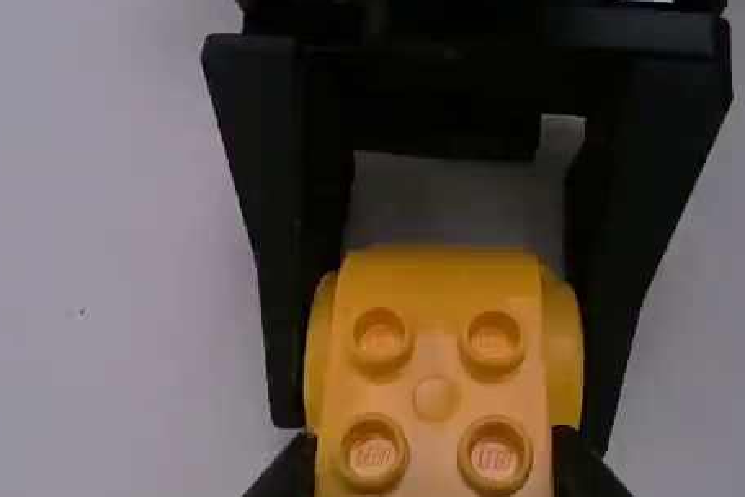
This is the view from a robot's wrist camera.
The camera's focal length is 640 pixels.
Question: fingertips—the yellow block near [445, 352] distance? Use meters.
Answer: 0.018 m

